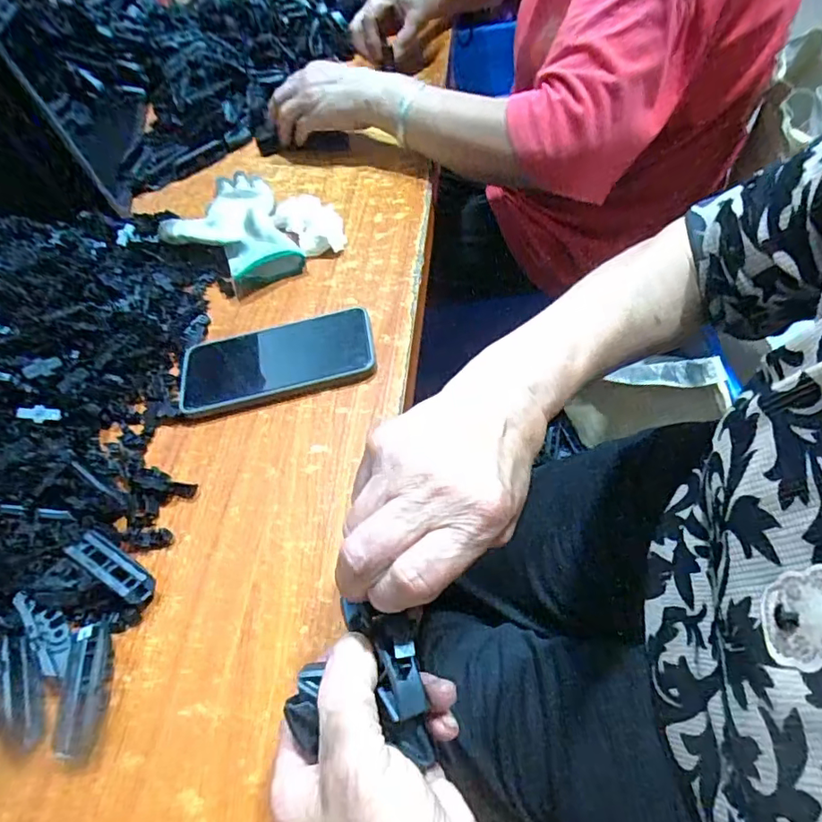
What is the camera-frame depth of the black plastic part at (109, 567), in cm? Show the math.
Edge pixels: (78, 540), (151, 598)
Actual span across the view ≈ 6.2 cm
Span in the image = √((151 - 78)² + (598 - 540)²) = 93 px
Focal length ≈ 530 px
Depth = focal length × actual span / span in the image = 530 × 6.2 / 93 = 35.3 cm
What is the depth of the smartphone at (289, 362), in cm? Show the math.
Edge pixels: (180, 386), (373, 340)
Actual span across the view ≈ 16.8 cm
Span in the image = √((373 - 180)² + (386 - 340)²) = 198 px
Depth = focal length × actual span / span in the image = 530 × 16.8 / 198 = 45.0 cm
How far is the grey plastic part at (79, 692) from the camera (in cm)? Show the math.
Edge pixels: (96, 622), (73, 762)
Actual span across the view ≈ 8.5 cm
Span in the image = √((96 - 73)² + (762 - 622)²) = 142 px
Depth = focal length × actual span / span in the image = 530 × 8.5 / 142 = 31.7 cm
